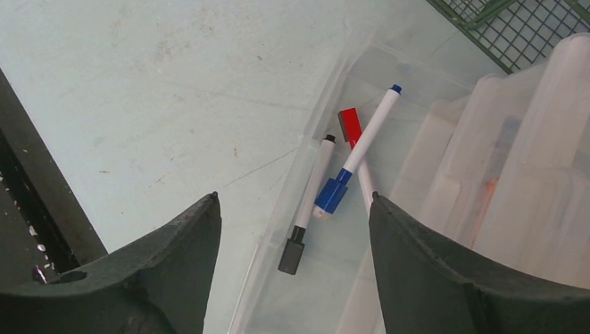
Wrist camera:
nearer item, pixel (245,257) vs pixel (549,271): pixel (549,271)
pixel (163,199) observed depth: 28 cm
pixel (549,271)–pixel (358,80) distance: 20 cm
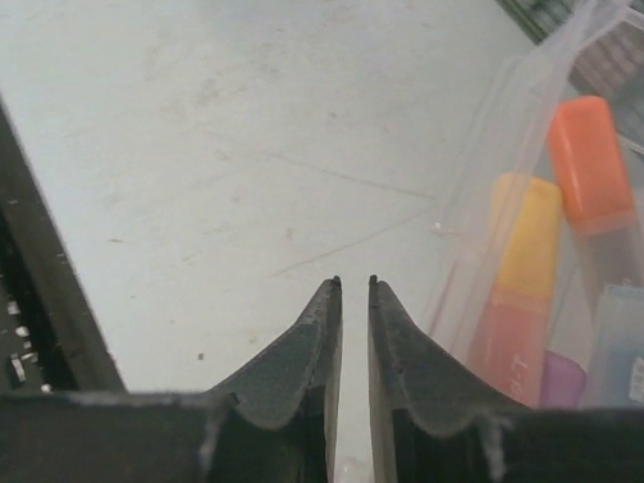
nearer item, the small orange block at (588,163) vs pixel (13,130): the small orange block at (588,163)
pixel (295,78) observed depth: 33 cm
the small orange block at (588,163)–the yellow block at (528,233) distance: 3 cm
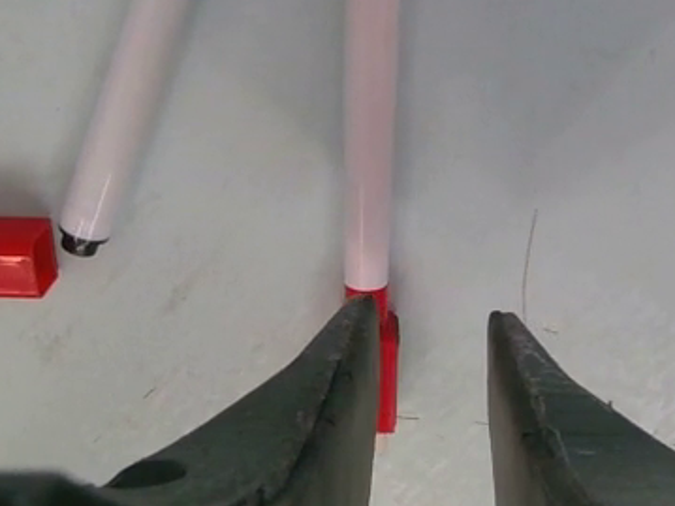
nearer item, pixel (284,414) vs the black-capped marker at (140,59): pixel (284,414)
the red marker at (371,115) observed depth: 15 cm
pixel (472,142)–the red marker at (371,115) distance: 2 cm
